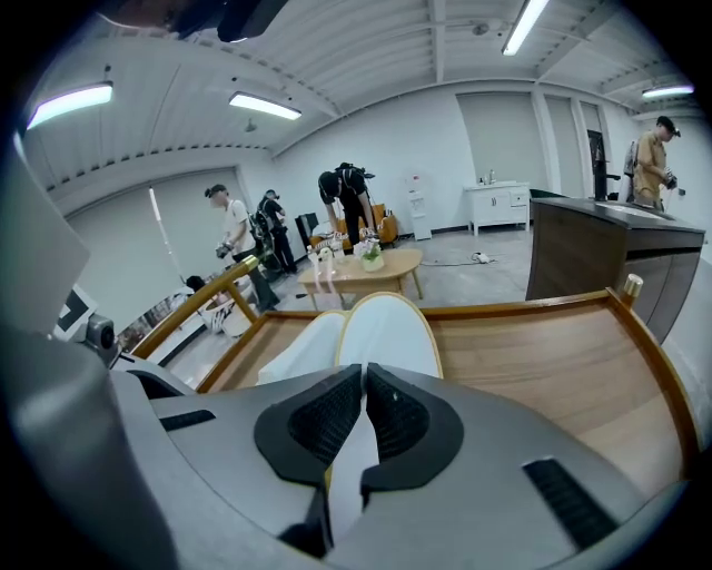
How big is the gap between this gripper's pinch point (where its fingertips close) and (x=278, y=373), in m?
0.092

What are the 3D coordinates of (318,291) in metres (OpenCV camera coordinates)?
(-0.325, 0.046, 1.177)

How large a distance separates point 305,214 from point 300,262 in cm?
116.4

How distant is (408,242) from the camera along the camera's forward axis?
9.755ft

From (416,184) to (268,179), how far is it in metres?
3.192

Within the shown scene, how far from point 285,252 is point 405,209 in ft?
8.095

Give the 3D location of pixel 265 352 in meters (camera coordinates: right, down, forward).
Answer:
(-0.176, 0.121, 0.263)

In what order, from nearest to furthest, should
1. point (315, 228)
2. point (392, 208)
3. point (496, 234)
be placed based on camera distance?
point (496, 234)
point (392, 208)
point (315, 228)

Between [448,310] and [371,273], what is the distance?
80.3 cm

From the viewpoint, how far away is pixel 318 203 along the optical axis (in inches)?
137.61

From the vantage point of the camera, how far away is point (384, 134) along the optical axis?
241.9cm

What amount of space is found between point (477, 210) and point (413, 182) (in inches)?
45.42

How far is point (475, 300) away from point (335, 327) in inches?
52.27

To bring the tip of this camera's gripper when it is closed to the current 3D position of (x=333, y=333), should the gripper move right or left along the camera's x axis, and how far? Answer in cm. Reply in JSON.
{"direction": "left", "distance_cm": 3.8}

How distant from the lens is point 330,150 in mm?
2829

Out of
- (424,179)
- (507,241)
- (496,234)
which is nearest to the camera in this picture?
(507,241)

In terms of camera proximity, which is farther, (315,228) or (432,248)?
(315,228)

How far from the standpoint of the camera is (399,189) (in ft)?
9.381

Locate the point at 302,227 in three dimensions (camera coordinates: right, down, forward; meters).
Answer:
(-1.356, -1.245, 3.439)

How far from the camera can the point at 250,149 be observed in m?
2.640

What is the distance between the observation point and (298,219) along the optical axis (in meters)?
3.373

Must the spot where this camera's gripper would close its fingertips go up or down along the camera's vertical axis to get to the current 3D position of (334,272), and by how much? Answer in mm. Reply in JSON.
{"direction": "up", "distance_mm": 142}

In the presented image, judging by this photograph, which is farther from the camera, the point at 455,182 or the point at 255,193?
the point at 255,193

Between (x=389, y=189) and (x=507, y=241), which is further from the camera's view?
(x=389, y=189)

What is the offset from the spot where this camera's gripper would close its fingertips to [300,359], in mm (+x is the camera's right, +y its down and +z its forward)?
(-63, 29, 65)

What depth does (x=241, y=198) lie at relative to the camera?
2.849 metres

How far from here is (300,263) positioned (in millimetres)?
3898
